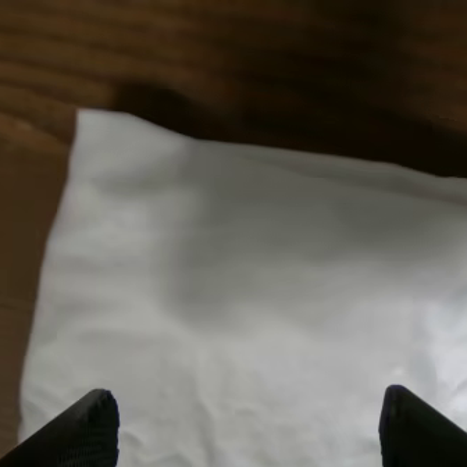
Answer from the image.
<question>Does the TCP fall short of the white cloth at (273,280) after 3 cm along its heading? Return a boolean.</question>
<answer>true</answer>
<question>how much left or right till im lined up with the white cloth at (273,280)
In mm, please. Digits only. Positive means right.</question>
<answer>12</answer>
